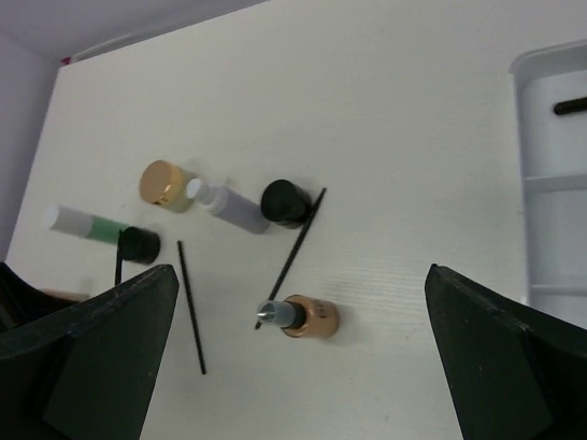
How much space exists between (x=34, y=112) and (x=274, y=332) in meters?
0.686

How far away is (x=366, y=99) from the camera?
0.440 m

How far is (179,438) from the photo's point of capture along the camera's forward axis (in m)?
0.452

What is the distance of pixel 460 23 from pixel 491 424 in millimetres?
409

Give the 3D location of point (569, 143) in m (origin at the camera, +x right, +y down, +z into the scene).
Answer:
(0.218, -0.060, 0.328)

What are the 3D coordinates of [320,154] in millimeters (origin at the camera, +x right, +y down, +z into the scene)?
(29, -70, 451)

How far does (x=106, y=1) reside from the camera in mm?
657

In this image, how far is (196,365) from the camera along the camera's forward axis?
1.526 ft

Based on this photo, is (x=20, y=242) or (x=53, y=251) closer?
(x=53, y=251)

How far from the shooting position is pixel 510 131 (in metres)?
0.357

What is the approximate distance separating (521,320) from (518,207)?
0.935 feet

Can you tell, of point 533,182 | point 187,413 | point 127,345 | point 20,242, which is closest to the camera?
point 127,345

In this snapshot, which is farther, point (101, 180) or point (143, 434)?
point (101, 180)

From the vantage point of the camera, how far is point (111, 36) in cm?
74.6

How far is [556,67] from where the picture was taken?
33.5 cm

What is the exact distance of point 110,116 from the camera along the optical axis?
67.9 cm

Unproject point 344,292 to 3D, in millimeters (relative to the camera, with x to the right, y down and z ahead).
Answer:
(48, 67, 398)

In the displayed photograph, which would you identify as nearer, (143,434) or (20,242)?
(143,434)

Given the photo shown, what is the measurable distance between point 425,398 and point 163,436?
0.292 m

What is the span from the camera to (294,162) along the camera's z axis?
467 mm

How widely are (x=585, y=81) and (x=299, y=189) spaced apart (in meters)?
0.261

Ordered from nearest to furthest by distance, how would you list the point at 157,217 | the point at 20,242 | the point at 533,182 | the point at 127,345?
the point at 127,345 < the point at 533,182 < the point at 157,217 < the point at 20,242

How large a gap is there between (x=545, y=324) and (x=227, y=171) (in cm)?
45.5
